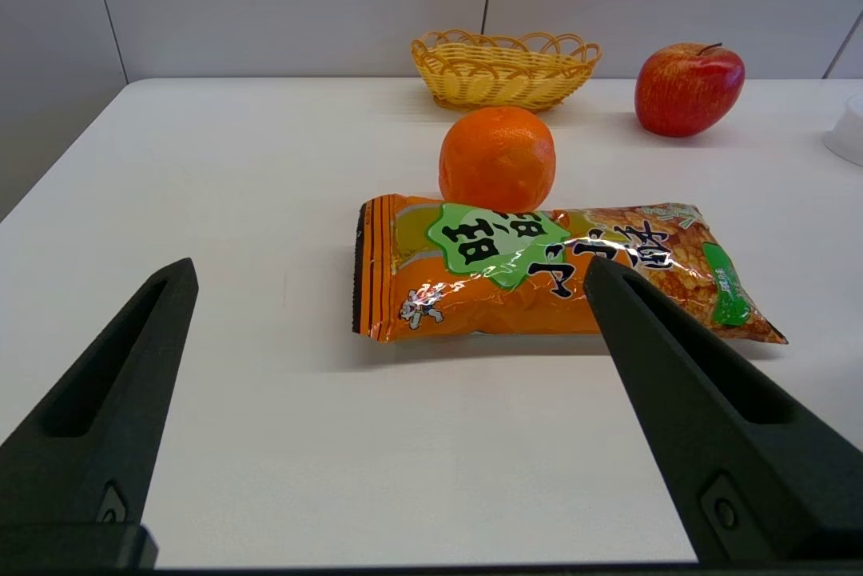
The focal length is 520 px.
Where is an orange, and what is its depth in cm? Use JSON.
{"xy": [499, 157], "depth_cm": 31.2}
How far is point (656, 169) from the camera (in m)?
0.429
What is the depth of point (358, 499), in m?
0.211
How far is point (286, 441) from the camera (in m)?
0.231
